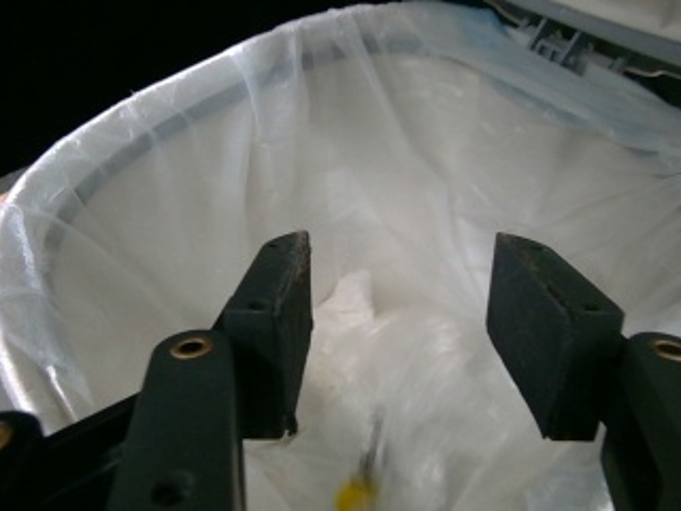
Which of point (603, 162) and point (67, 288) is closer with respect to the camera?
point (67, 288)

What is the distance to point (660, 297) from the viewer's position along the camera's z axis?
0.130 meters

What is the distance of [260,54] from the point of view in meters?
0.189

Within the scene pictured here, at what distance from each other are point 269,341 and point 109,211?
4.76 inches

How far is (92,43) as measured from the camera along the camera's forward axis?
81.0 centimetres

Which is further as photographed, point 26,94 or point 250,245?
point 26,94

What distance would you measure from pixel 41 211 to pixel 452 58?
0.540ft

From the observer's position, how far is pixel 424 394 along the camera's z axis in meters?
0.289

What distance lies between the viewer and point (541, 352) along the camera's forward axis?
0.081 meters

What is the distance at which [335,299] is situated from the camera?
33.4cm

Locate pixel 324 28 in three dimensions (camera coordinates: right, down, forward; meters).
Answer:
(-0.007, -0.097, 0.198)

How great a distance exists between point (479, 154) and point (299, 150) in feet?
0.285

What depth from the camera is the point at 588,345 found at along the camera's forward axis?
72mm

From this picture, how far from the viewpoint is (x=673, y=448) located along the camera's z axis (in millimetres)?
53

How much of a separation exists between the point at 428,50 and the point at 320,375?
21.0cm

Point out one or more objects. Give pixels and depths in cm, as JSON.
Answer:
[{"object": "plastic liner", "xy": [392, 211], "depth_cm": 28.4}]

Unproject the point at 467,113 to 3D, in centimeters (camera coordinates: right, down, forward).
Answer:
(5.8, -6.5, 20.8)

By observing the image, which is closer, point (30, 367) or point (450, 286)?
point (30, 367)
